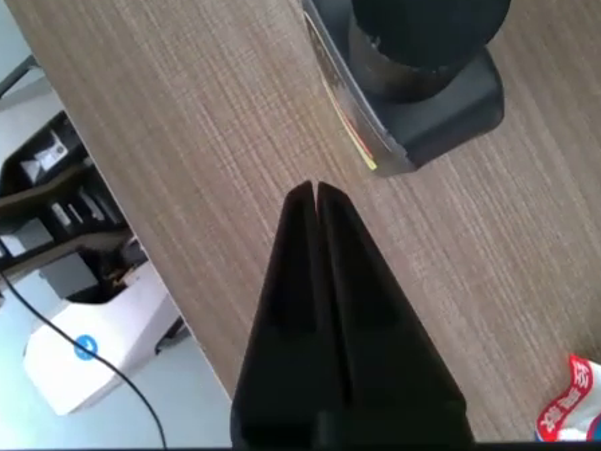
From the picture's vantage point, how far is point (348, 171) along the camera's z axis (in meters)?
0.222

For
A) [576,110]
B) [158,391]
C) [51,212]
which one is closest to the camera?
[576,110]

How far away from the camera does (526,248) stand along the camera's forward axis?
0.220 meters

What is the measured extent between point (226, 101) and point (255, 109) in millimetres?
16

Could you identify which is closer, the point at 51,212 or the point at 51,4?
the point at 51,4

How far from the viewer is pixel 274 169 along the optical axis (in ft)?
0.736

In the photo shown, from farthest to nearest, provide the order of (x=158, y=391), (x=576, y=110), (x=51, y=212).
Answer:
(x=158, y=391)
(x=51, y=212)
(x=576, y=110)

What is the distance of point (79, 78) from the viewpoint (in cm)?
22.6

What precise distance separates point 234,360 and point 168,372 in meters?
0.867

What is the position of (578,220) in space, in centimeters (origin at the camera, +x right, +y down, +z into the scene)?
(13.4, -0.2, 21.8)

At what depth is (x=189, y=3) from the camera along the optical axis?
220 millimetres

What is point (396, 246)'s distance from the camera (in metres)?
0.224

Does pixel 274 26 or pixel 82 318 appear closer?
pixel 274 26

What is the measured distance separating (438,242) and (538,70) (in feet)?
0.310

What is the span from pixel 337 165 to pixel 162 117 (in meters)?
0.095

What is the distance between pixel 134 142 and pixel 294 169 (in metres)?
0.086

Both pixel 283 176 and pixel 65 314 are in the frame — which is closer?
pixel 283 176

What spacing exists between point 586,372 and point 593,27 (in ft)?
0.537

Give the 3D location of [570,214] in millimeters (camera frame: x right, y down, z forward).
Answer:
(130, -6, 218)

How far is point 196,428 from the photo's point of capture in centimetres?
101.7

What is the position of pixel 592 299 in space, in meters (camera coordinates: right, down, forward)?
(0.142, 0.036, 0.220)

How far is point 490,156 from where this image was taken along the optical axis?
218mm

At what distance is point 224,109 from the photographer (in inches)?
8.79
